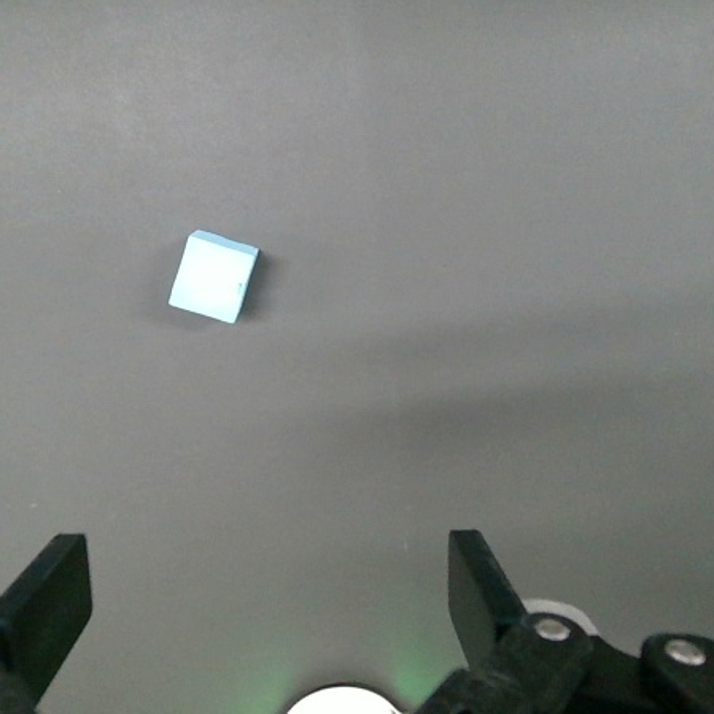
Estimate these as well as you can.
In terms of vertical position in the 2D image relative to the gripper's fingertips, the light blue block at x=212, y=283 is further up.
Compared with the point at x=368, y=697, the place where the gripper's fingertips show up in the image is higher.
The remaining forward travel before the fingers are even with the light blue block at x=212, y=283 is 37 cm.
